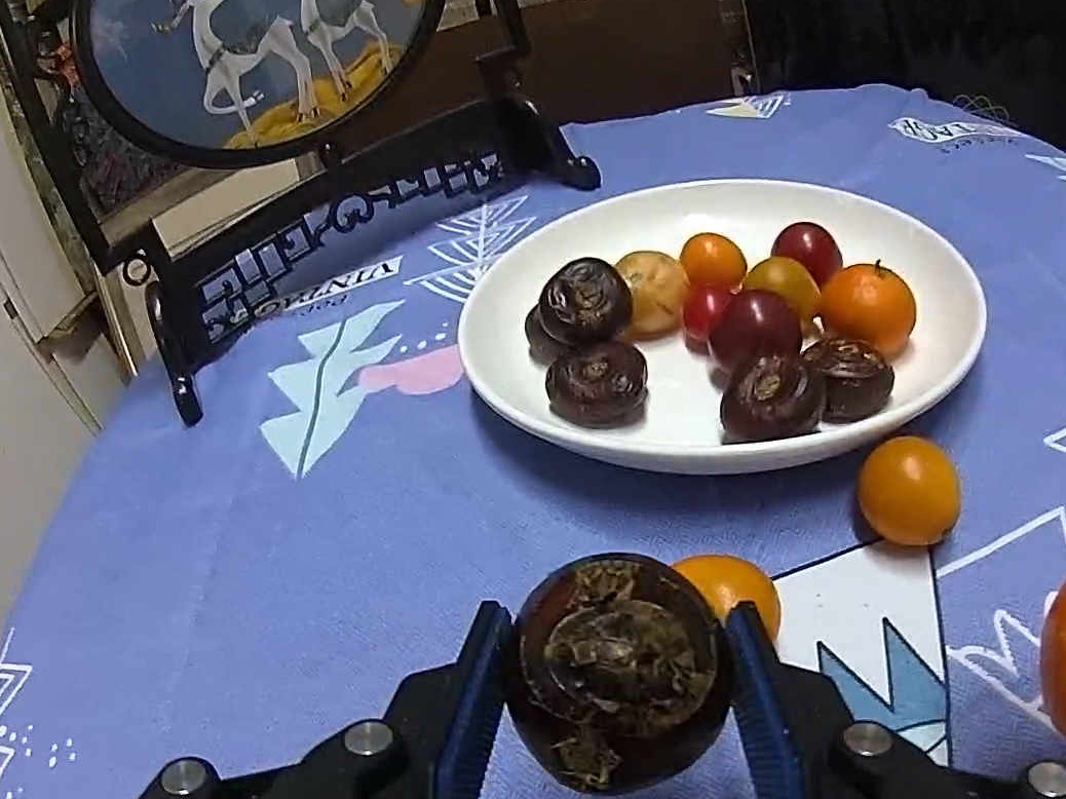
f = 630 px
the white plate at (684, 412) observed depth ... 26.8 cm
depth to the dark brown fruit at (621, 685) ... 9.6 cm
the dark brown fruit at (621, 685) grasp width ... 3.9 cm
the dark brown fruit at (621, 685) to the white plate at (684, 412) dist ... 18.4 cm
